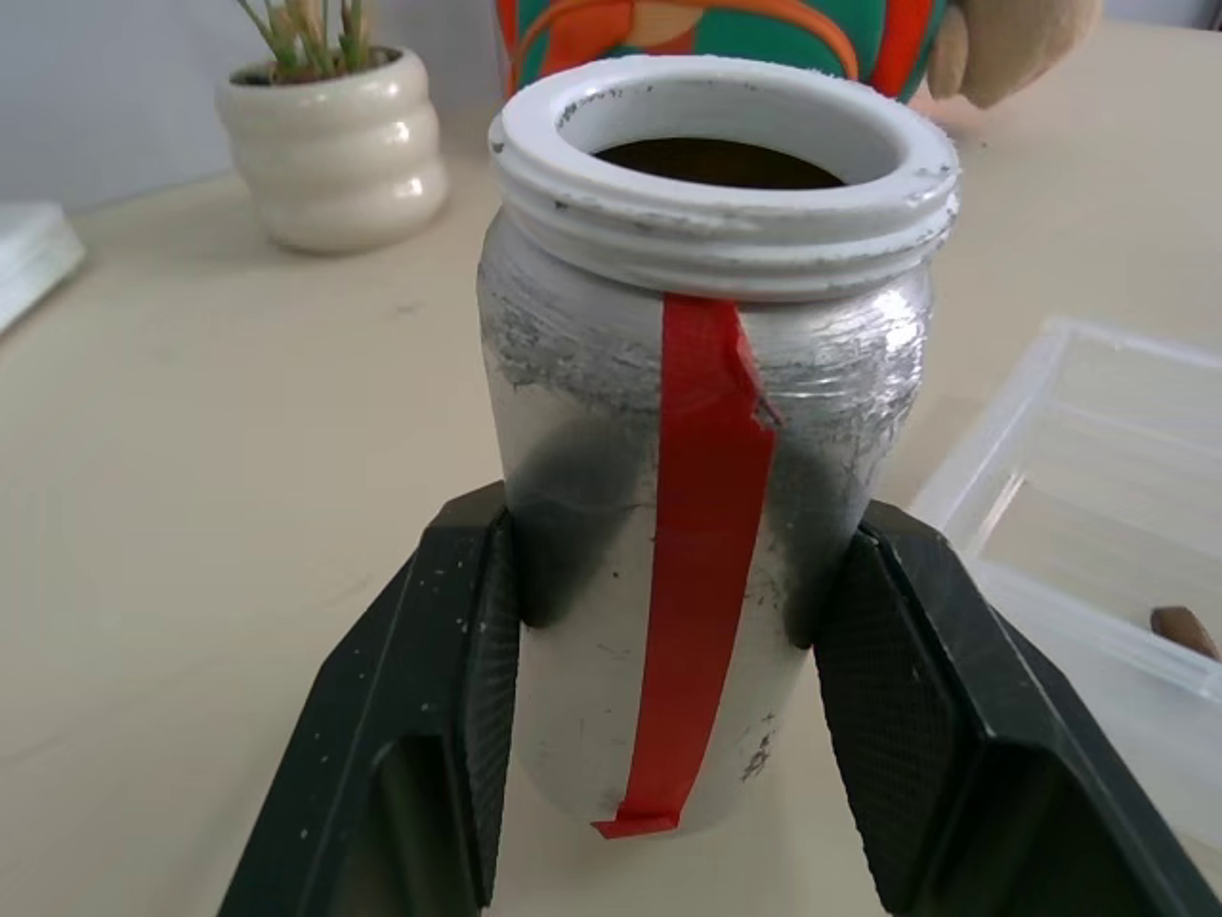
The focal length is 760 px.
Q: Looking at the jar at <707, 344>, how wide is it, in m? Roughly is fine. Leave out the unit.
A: 0.04
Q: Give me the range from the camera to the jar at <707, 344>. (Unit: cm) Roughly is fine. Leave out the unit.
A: 6
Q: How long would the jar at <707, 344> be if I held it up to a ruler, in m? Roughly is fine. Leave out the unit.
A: 0.09
